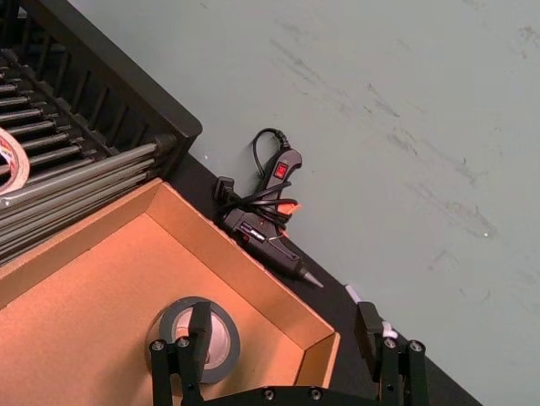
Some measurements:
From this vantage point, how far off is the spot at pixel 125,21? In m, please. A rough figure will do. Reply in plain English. Along the camera's viewing axis, the spot at pixel 125,21 is 0.38 m out.
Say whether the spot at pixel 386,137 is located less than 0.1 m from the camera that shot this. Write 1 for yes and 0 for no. 0
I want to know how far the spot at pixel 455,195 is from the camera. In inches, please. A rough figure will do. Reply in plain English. The distance from the camera to the spot at pixel 455,195 is 13 in.
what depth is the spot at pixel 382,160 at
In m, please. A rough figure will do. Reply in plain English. Relative to the camera, the spot at pixel 382,160 sits at a depth of 0.34 m.
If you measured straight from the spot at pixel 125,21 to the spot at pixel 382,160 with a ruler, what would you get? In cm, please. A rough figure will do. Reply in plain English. Taking depth into account, the spot at pixel 125,21 and the spot at pixel 382,160 are 31 cm apart.
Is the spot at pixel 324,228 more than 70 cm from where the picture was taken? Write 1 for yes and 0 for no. 0
